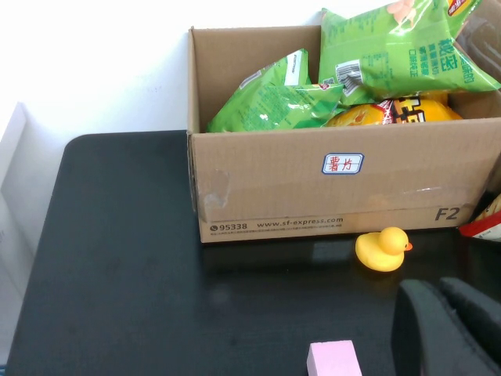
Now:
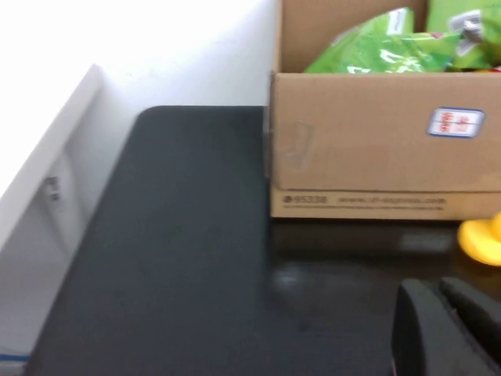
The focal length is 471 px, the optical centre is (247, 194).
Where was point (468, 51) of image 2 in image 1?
[353, 91]
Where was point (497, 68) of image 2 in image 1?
[378, 104]
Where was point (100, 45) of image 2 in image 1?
[22, 84]
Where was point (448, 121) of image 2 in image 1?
[336, 163]
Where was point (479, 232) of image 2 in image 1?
[370, 245]
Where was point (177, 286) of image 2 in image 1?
[122, 318]
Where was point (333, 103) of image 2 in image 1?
[243, 155]
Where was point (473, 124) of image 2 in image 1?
[355, 164]
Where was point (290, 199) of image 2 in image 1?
[216, 228]
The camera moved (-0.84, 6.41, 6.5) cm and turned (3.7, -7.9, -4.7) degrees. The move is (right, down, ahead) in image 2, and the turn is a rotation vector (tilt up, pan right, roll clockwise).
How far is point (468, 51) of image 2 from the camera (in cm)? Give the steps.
In image 1: (353, 91)
Lens distortion: small
With the camera's turn undone = (353, 91) rotated by (-3.7, 7.9, 4.7) degrees = (429, 131)
Shift in y = 131 − 51 = 80 px
Pixels from centre = 131 − 194 = -63 px
Depth = (focal length × move down − pixels from centre × move ahead) ÷ shift = (471 × 6.41 − (-63) × 6.5) ÷ 80 = (3019.11 − (-409.5)) ÷ 80 = 3428.61 ÷ 80 = 42.9 cm
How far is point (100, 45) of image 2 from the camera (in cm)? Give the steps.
In image 1: (22, 84)
Lens distortion: small
With the camera's turn undone = (22, 84) rotated by (-3.7, 7.9, 4.7) degrees = (107, 106)
Shift in y = 106 − 45 = 61 px
Pixels from centre = 106 − 194 = -88 px
Depth = (focal length × move down − pixels from centre × move ahead) ÷ shift = (471 × 6.41 − (-88) × 6.5) ÷ 61 = (3019.11 − (-572)) ÷ 61 = 3591.11 ÷ 61 = 58.9 cm
